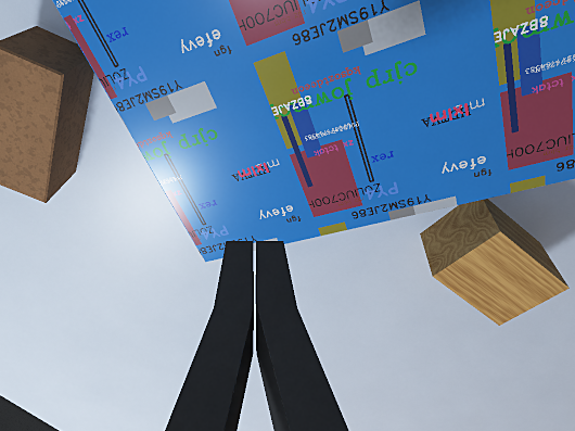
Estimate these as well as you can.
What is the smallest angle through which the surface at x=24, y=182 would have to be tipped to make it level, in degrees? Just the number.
0
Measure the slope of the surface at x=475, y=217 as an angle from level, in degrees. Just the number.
90
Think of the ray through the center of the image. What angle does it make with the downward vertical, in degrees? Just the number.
36
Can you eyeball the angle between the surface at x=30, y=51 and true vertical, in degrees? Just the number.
0
